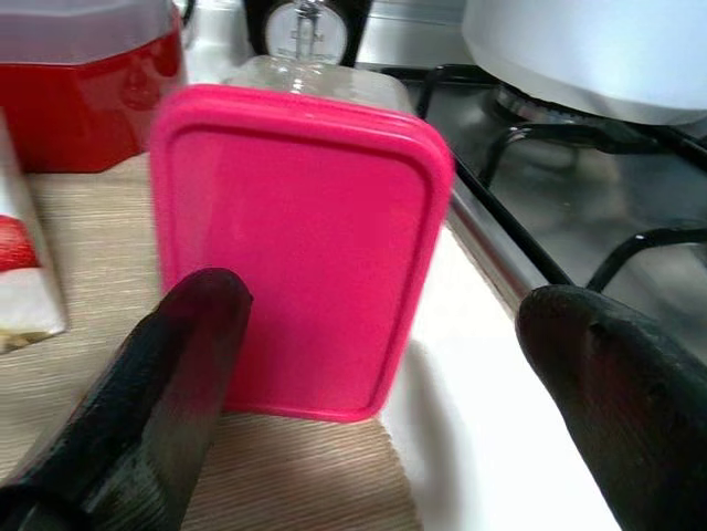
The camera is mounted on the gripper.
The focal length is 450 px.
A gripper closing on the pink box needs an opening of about 6.3 cm.
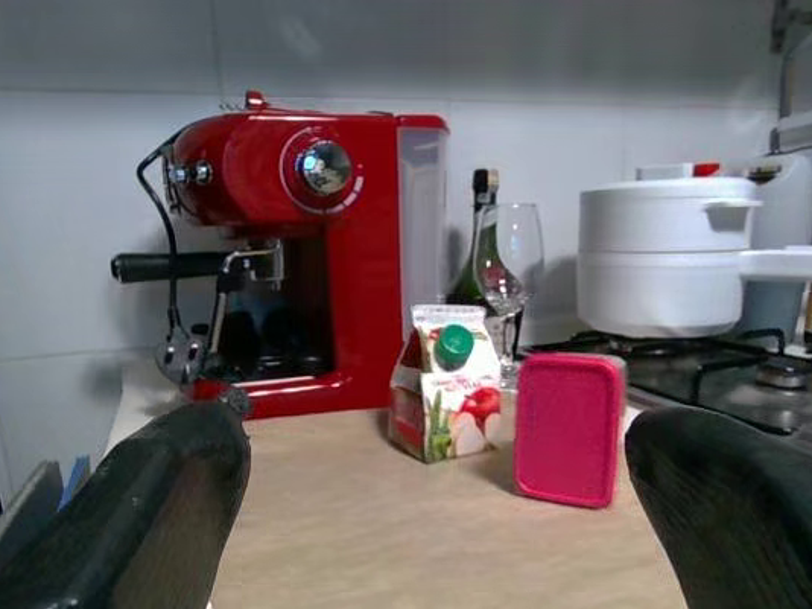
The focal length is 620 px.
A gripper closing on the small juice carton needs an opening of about 9.0 cm.
